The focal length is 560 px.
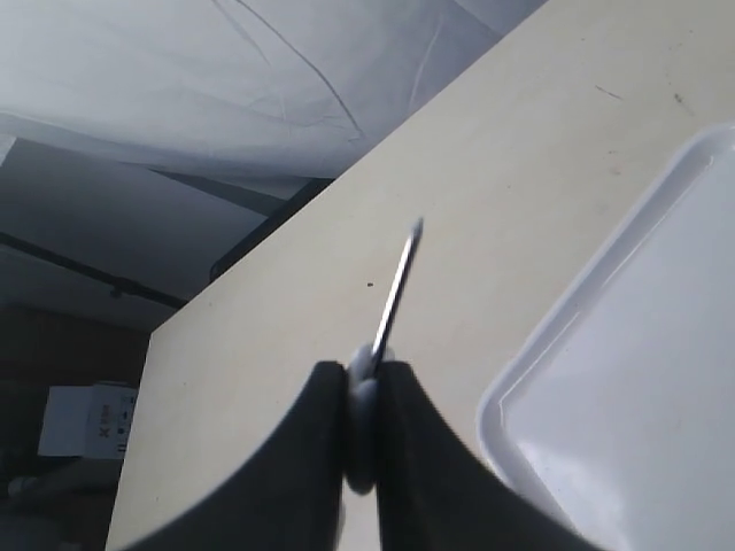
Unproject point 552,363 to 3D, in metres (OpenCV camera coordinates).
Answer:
(0.125, 0.074, 0.377)

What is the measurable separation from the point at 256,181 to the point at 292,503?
1.179m

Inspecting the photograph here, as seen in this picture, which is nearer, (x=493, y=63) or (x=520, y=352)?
(x=520, y=352)

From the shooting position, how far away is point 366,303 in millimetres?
576

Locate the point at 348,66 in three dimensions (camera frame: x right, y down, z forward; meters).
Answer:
(-0.022, -0.245, 0.750)

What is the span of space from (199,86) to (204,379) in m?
0.419

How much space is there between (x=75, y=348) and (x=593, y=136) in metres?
1.864

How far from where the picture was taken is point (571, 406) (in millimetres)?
356

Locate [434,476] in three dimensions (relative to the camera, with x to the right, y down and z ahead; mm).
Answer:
(9, 30, 75)

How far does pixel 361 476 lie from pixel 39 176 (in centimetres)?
133.4

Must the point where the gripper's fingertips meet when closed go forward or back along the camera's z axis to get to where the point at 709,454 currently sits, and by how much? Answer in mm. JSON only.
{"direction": "forward", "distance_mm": 168}

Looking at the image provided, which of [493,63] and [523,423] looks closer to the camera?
[523,423]

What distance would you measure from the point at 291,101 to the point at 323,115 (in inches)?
2.04

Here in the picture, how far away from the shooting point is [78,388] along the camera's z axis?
167.6 centimetres

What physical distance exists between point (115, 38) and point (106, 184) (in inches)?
24.20

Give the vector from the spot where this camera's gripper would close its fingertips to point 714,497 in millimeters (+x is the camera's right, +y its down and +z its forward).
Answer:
(172, 89, 159)

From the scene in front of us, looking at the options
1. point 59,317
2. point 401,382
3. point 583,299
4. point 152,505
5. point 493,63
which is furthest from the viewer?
point 59,317

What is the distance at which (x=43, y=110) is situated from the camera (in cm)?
82.6

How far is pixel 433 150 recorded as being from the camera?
578 mm

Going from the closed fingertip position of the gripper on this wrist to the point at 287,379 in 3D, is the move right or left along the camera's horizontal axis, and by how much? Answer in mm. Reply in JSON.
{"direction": "left", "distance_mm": 88}

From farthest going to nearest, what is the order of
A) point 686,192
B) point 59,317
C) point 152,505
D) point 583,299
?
point 59,317
point 152,505
point 583,299
point 686,192

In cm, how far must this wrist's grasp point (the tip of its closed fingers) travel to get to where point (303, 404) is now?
2.7

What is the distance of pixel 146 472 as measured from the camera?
890 millimetres

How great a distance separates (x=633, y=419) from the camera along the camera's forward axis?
32.3 cm

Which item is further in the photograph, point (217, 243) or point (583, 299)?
point (217, 243)

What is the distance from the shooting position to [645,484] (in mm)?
307

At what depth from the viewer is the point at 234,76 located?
2.514 ft
